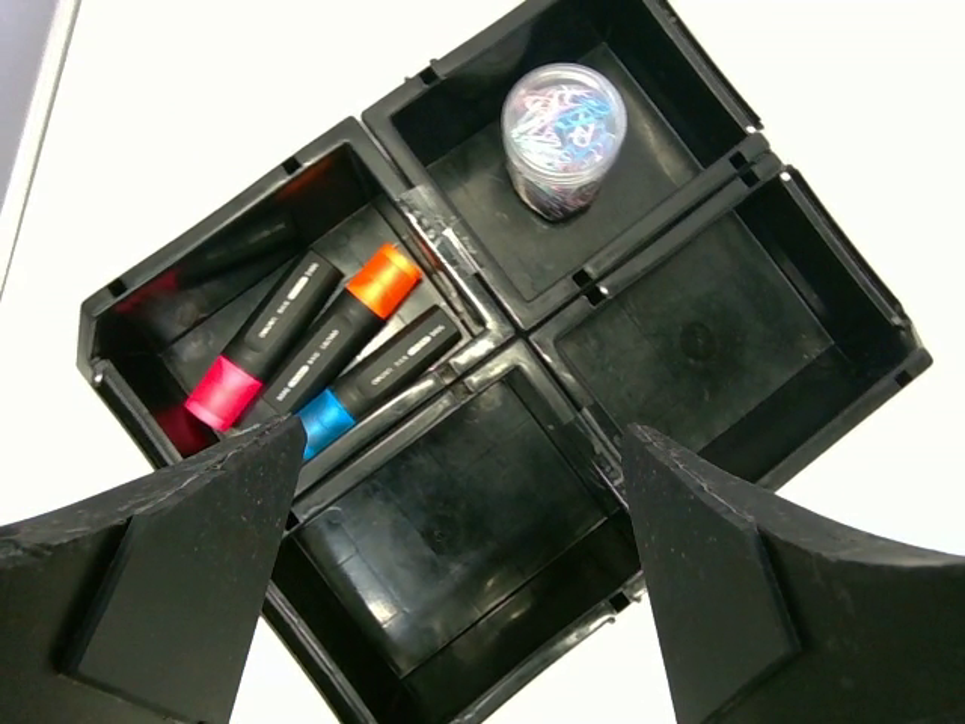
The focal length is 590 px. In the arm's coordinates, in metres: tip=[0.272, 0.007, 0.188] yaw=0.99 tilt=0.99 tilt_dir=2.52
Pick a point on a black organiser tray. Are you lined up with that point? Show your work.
Black organiser tray: at (845, 287)
Where the gripper would land, going straight down: (452, 430)
Error right in the picture ≈ 0.203 m
Error up in the picture ≈ 0.076 m
Picture right, in the arm's axes = (cos(yaw), sin(yaw)) = (cos(0.99), sin(0.99)) = (0.549, 0.836)
Picture up, in the arm's axes = (-sin(yaw), cos(yaw)) = (-0.836, 0.549)
Move = error right × picture right + error up × picture up = 0.203 × (0.549, 0.836) + 0.076 × (-0.836, 0.549) = (0.048, 0.211) m
Target = tip + move = (0.272, 0.007) + (0.048, 0.211) = (0.320, 0.218) m
Distance to move = √(0.048² + 0.211²) = 0.216 m
Lined up (within 0.02 m)? 0.216 ≥ 0.02, so no
